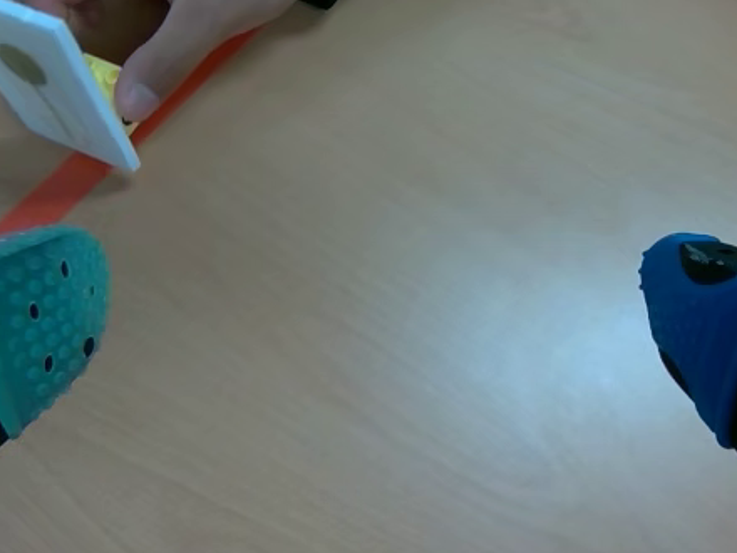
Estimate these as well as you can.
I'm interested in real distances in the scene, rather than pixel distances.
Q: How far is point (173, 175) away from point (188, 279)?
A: 5cm
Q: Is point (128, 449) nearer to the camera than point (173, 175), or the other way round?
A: point (128, 449)
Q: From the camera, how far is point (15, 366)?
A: 10cm
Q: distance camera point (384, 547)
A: 26cm
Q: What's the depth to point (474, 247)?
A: 32cm
